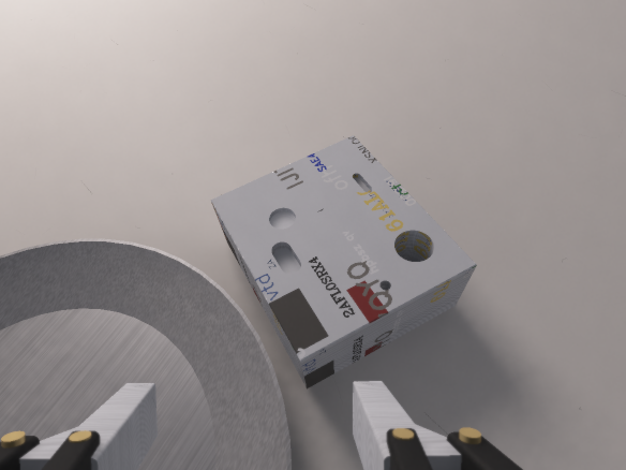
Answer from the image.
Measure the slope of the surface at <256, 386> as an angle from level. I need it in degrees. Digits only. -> 30
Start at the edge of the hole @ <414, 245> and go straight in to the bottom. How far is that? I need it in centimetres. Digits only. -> 2.4
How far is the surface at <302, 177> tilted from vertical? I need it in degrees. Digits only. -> 90
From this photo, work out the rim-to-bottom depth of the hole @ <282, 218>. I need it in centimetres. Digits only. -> 0.3
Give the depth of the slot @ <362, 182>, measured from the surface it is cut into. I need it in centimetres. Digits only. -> 0.3
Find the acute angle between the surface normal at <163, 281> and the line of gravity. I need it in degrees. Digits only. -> 29
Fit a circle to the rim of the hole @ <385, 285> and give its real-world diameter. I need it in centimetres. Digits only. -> 0.5
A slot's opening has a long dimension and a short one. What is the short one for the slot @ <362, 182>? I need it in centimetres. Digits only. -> 0.5
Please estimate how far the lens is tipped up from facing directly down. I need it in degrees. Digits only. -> 36
